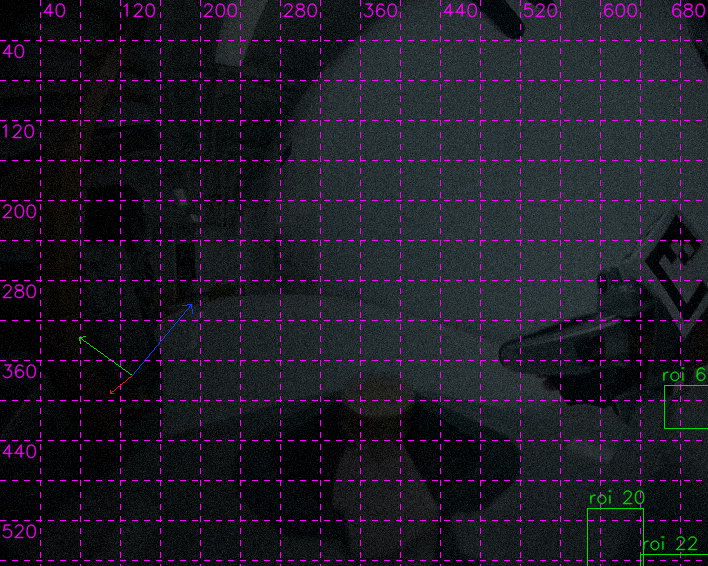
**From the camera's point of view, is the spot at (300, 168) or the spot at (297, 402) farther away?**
The spot at (300, 168) is further away.

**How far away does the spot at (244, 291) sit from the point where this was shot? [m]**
The depth is 3.82m.

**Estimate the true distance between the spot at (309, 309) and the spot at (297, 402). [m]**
About 0.39m apart.

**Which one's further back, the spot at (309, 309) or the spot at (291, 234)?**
The spot at (291, 234) is further away.

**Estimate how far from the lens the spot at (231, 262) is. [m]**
Approximately 3.78m.

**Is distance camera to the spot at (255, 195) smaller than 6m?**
yes

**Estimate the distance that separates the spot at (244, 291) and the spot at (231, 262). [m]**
I get 0.65m.

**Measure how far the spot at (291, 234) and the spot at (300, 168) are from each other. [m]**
Approximately 0.42m.

